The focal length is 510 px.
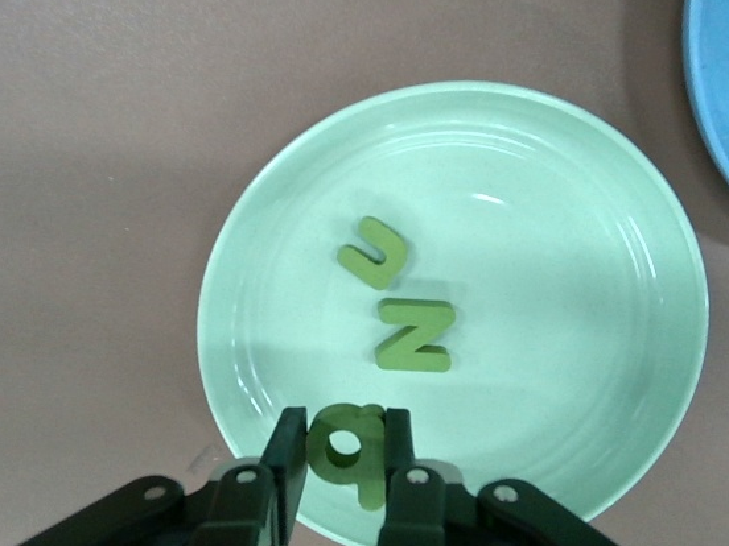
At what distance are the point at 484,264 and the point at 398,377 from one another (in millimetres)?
62

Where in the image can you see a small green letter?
(346, 446)

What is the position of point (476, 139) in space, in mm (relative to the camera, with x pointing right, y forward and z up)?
(42, 191, 51)

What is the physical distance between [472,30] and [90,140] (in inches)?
6.18

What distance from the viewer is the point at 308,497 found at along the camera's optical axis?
0.218 metres

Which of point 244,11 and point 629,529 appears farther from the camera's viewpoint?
point 629,529

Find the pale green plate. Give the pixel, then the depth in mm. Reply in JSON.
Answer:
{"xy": [585, 338], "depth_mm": 220}

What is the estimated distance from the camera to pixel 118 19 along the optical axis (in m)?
0.194

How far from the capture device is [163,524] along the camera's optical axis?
0.350ft

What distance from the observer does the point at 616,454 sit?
218 mm

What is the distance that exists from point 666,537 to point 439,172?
21.5 cm

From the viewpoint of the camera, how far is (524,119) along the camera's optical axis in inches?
7.14

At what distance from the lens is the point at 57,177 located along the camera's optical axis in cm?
20.9

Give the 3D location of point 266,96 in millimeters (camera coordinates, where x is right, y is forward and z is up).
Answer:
(-39, 201, 69)

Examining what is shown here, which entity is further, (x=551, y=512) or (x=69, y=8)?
(x=69, y=8)

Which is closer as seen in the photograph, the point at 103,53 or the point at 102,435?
the point at 103,53

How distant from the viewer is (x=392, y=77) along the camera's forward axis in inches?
7.82

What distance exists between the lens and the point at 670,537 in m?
0.250

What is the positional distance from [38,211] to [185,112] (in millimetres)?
75
